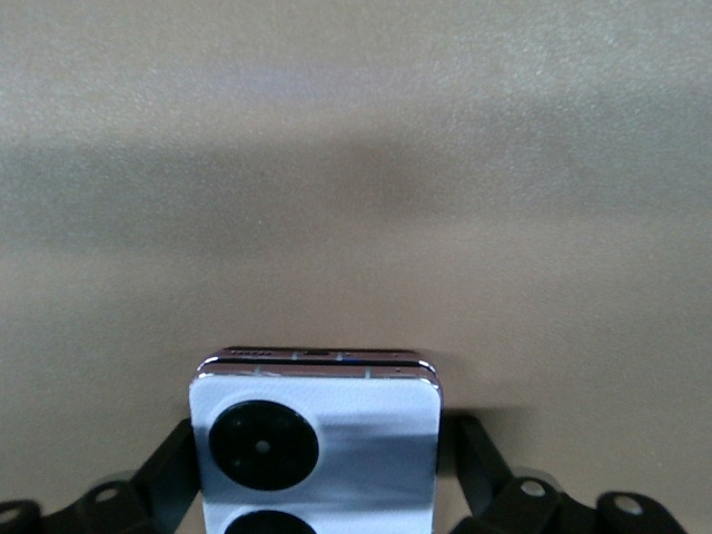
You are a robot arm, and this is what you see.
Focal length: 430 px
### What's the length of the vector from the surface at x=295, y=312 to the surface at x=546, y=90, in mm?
90 millimeters

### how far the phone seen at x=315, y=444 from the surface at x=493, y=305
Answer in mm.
64 millimeters

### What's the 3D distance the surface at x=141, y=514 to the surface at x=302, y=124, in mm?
99 millimeters

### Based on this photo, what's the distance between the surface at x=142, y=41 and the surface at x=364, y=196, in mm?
68 millimeters

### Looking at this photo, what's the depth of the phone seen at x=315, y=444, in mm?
119 millimeters

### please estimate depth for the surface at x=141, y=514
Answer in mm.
93 millimeters

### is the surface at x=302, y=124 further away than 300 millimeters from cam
No

